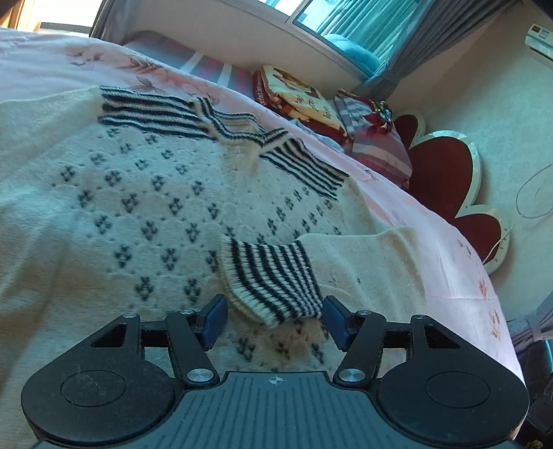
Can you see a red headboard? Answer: Yep
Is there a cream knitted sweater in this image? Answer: Yep
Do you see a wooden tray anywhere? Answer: Nope
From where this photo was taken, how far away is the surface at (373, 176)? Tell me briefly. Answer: Looks like 0.482 m.
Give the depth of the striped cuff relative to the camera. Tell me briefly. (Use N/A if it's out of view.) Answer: Estimated at 0.176 m.
